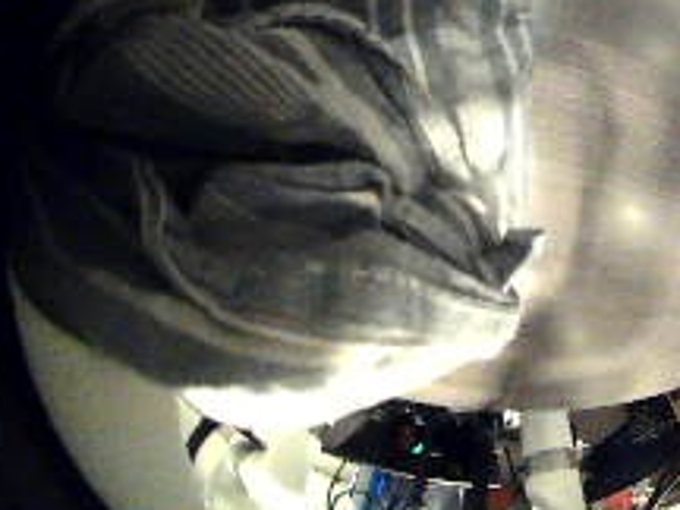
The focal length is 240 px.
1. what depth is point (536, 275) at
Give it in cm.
16.1 centimetres or so.
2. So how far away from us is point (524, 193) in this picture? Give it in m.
It's 0.138 metres away.
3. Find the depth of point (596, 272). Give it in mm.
Close to 127 millimetres.
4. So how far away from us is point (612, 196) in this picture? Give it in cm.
I'd say 9.6 centimetres.
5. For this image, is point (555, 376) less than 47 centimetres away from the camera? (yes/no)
yes
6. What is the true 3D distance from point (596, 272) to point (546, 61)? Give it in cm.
19.0 centimetres or so.
